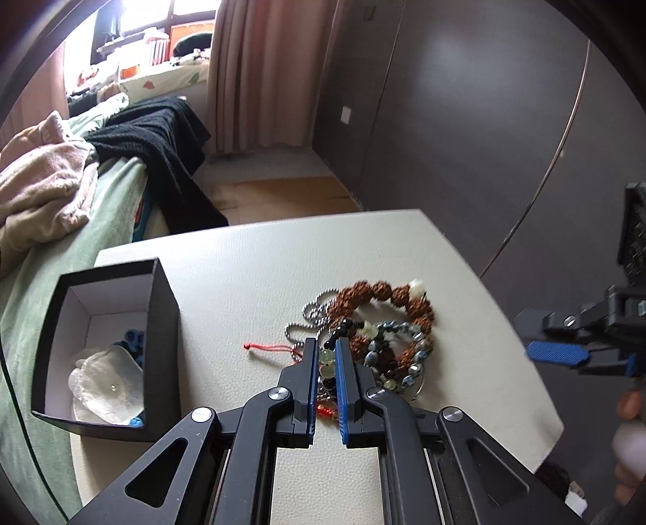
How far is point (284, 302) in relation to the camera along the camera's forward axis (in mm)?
207

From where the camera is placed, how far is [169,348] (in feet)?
0.468

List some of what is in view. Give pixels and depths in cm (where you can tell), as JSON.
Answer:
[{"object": "open black box", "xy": [109, 343]}, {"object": "white table", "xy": [250, 275], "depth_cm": 22.0}, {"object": "grey-blue bead bracelet", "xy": [398, 355]}, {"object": "silver chain", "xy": [309, 319]}, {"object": "red cord bracelet", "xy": [269, 347]}, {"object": "brown bead bracelet", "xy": [380, 297]}]

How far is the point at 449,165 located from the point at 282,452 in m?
0.769

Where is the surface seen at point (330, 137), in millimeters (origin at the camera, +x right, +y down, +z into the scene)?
(33, -822, 1262)

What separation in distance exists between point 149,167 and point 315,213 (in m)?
0.724

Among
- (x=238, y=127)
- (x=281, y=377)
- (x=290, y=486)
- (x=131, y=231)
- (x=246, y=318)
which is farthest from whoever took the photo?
(x=238, y=127)

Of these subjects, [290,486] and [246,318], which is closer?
[290,486]

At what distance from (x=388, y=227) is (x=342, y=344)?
0.716 feet

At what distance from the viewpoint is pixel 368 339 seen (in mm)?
165

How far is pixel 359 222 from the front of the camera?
0.296 meters

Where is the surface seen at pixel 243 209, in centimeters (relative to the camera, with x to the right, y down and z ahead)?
(-35.4, -30.8, 100.6)

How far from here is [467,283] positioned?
253mm

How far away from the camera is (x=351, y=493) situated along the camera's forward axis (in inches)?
4.55

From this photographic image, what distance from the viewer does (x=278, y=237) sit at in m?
0.258

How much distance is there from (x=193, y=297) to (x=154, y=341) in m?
0.082

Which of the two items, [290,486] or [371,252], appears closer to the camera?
[290,486]

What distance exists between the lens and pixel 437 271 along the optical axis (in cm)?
26.0
